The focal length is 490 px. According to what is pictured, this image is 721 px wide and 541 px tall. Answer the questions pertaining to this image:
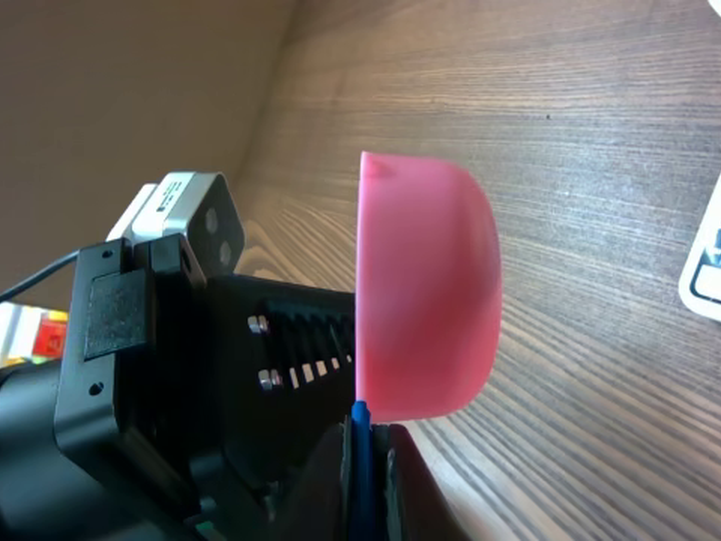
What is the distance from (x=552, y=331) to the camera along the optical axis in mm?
278

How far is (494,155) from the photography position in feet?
1.140

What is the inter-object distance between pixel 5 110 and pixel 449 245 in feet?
2.421

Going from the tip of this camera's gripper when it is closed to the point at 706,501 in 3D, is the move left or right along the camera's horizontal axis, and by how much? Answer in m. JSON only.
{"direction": "right", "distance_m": 0.145}

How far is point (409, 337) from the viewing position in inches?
4.34

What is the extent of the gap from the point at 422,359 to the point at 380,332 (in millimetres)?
12

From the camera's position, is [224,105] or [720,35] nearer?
[720,35]

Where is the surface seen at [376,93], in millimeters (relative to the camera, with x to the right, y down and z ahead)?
(17, -183, 504)

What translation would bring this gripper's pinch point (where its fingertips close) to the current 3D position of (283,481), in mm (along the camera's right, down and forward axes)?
(-23, 24, 41)

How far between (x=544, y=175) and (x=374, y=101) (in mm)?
247

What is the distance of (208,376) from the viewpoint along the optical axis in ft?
0.432

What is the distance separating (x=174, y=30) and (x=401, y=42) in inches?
15.00

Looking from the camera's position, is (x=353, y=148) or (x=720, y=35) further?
(x=353, y=148)

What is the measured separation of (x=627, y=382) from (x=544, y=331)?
54 mm

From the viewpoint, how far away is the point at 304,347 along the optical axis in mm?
157

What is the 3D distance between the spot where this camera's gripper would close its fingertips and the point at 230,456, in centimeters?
4.3

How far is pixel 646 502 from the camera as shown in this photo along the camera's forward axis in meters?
0.219

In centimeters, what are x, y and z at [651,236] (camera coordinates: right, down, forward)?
(14.9, -1.7, 24.6)

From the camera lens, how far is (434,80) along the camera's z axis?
1.406ft

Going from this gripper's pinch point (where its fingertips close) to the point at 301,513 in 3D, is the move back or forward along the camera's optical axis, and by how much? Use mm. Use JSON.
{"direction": "back", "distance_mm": 34}

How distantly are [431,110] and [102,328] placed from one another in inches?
14.30

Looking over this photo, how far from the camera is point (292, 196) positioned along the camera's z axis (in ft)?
2.015

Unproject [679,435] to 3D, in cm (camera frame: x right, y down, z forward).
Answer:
(14.4, 7.4, 21.5)

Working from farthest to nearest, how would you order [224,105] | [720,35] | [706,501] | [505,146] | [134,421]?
[224,105] → [505,146] → [720,35] → [706,501] → [134,421]

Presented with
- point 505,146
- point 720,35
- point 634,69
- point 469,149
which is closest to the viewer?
point 720,35

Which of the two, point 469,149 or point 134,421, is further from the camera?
point 469,149

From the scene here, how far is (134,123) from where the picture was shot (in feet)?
2.312
